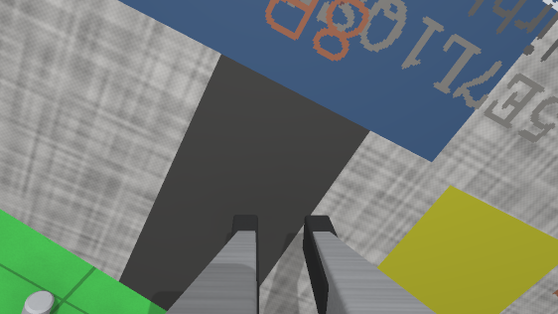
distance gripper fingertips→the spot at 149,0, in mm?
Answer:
about 92 millimeters
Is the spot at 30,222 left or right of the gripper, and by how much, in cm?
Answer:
11 centimeters to the left
